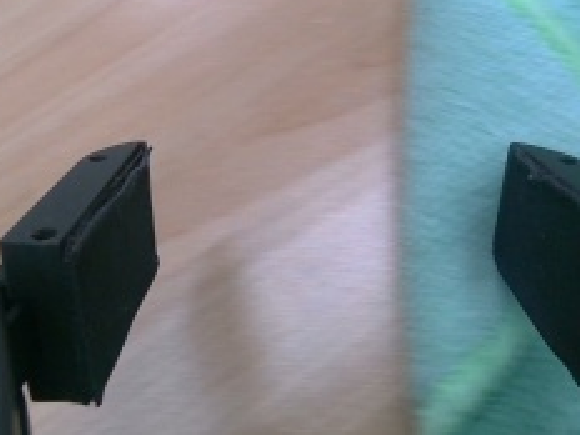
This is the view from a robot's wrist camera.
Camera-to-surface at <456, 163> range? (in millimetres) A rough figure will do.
about 128 mm

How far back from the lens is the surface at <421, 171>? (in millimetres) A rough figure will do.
about 128 mm

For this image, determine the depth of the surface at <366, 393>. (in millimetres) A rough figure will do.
about 114 mm

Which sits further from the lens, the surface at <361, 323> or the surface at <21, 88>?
the surface at <21, 88>

